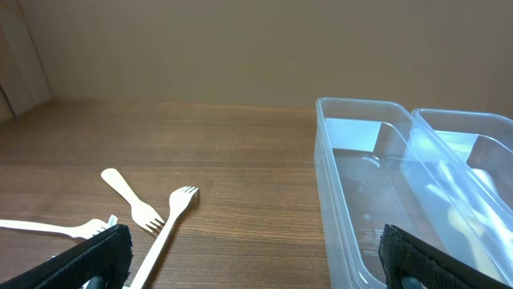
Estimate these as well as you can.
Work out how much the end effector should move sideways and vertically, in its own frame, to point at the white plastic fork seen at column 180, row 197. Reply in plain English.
To line the gripper up with the white plastic fork seen at column 180, row 197 in its own frame, it should move 98 mm left and 134 mm down.
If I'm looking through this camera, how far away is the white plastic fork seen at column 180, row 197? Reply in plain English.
The white plastic fork seen at column 180, row 197 sits about 333 mm away.
